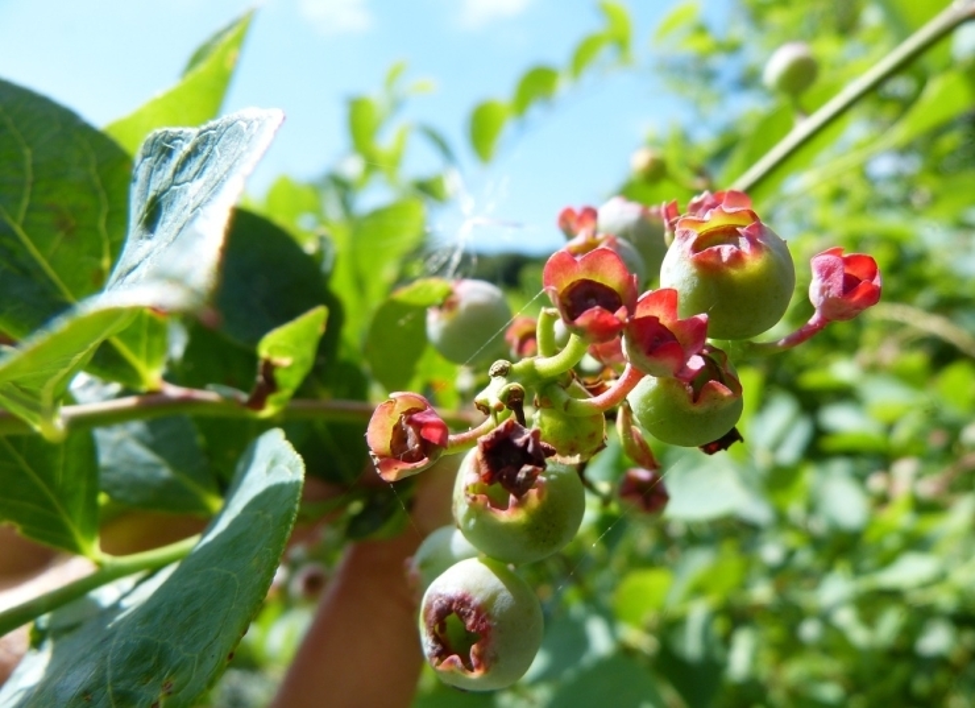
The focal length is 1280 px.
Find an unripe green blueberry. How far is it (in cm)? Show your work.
Location: (729, 272)
Endpoints: (677, 222), (778, 321)
Apparent size = √((778 − 677)² + (321 − 222)²) = 141 px
Real size ≈ 1.0 cm
Distance from the camera = focal length × real size ÷ apparent size = 1280 × 1.0 ÷ 141 = 9.1 cm
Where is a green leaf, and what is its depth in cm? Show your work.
Location: (187, 206)
Endpoints: (145, 298), (240, 111)
Apparent size = √((240 − 145)² + (298 − 111)²) = 210 px
Real size ≈ 1.5 cm
Distance from the camera = focal length × real size ÷ apparent size = 1280 × 1.5 ÷ 210 = 9.1 cm
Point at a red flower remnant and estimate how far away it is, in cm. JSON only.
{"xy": [590, 292], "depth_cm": 9.2}
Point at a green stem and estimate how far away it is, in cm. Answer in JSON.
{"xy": [594, 401], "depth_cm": 9.4}
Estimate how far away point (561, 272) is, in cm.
9.2
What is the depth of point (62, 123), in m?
0.124
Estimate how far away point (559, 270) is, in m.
0.092
